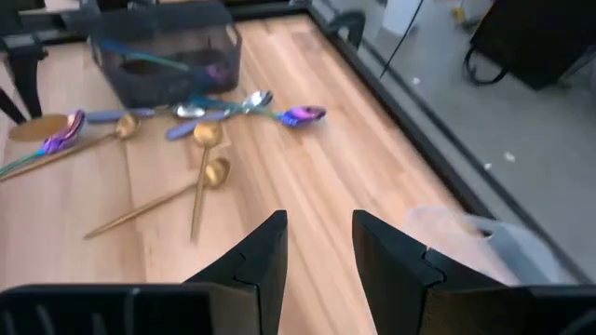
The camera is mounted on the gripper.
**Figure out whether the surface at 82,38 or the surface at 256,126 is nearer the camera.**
the surface at 256,126

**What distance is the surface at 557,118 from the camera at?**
1.94 meters

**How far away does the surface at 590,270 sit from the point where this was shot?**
1.32 meters

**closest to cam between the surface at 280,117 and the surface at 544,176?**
the surface at 280,117

